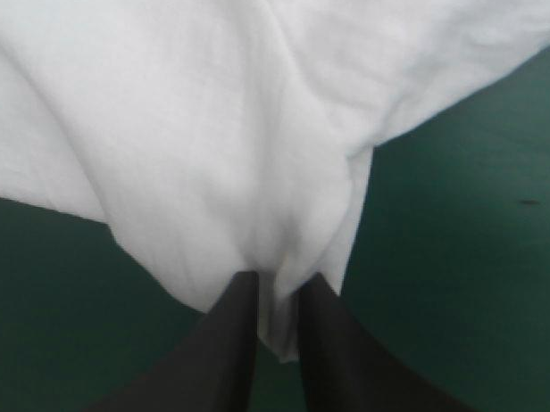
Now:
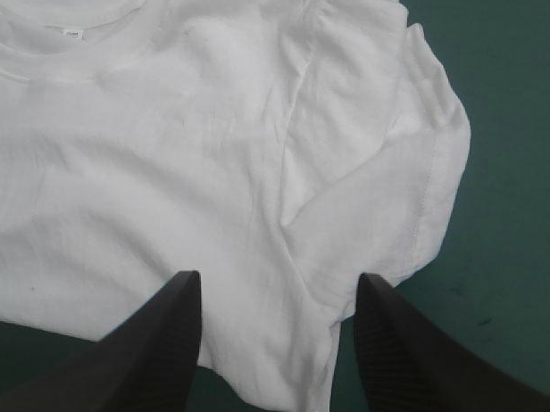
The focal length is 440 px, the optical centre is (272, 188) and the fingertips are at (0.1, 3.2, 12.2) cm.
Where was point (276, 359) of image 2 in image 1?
[226, 222]
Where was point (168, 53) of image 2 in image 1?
out of view
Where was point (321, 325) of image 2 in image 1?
[329, 153]
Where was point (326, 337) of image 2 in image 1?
[338, 180]
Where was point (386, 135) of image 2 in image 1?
out of view
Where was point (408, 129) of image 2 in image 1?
out of view
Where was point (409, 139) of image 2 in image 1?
out of view
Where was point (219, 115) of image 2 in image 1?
out of view
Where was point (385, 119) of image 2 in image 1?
out of view
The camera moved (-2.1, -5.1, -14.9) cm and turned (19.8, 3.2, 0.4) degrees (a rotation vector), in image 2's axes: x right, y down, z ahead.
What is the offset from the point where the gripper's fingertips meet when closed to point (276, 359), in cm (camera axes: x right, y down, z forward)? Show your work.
In image 1: (226, 222)
Lens distortion: small
With the camera's turn undone = (226, 222) rotated by (-19.8, -3.2, -0.4) degrees = (196, 387)
Shift in x = 196 - 276 = -80 px
Pixels from centre = 196 - 272 = -76 px
Depth = (focal length * move right - pixels from centre * move ahead) / shift = (440 * (-2.1) - (-76) * (-14.9)) / (-80) = (-924 - 1132.4) / (-80) = -2056.4 / (-80) = 25.7 cm
Right of the camera = (x - centre x) * depth / focal length = (276 - 272) * 25.7 / 440 = 0.2 cm
Down from the camera = (y - centre y) * depth / focal length = (359 - 188) * 25.7 / 440 = 10.0 cm
Offset = (right, down, depth) - fingertips = (0.2, 10.0, 25.7) - (0.1, 3.2, 12.2) = (0.1, 6.8, 13.5) cm
Between the fingers? no
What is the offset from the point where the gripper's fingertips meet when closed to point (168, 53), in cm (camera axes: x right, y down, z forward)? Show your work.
In image 1: out of view, so can't triangulate
Depth by eye ~ 30.2 cm
Right of the camera = (x - centre x) * depth / focal length = (168 - 272) * 30.2 / 440 = -7.1 cm
Down from the camera = (y - centre y) * depth / focal length = (53 - 188) * 30.2 / 440 = -9.3 cm
Offset = (right, down, depth) - fingertips = (-7.1, -9.3, 30.2) - (0.1, 3.2, 12.2) = (-7.2, -12.5, 18.0) cm
Between the fingers? no
